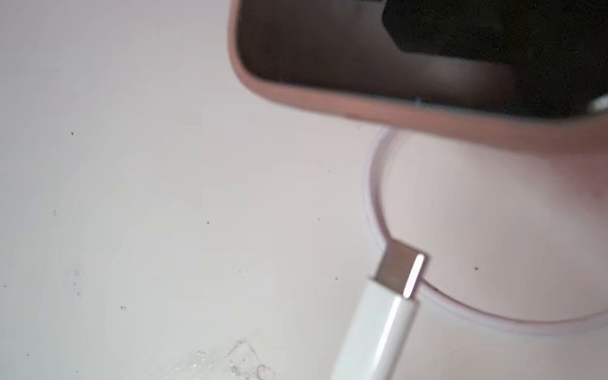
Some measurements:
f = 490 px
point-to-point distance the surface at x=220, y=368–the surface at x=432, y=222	3.6 inches.
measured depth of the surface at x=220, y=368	6.8 inches.
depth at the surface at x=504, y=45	2.6 inches.
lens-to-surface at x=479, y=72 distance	2.6 inches.
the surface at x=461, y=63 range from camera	2.7 inches.
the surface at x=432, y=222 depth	7.0 inches.
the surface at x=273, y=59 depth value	3.6 inches.
